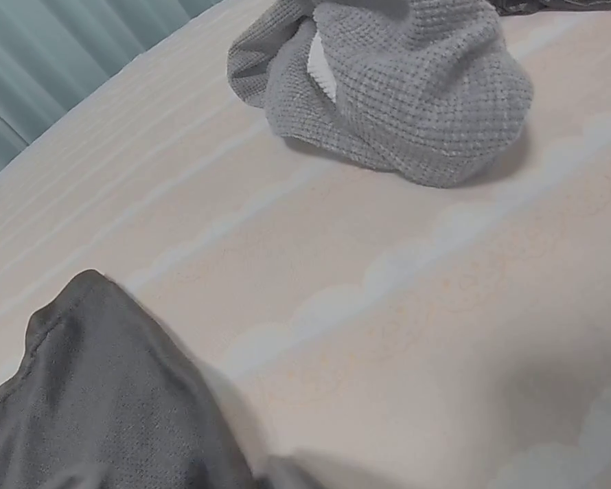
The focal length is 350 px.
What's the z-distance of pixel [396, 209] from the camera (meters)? 0.147 m
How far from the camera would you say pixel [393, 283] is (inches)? 4.9 in
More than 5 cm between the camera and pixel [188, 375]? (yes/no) Yes
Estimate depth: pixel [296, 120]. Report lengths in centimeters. 17.6 cm
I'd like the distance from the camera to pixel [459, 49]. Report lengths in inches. 4.4 in
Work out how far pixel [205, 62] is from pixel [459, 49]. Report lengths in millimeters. 408 mm
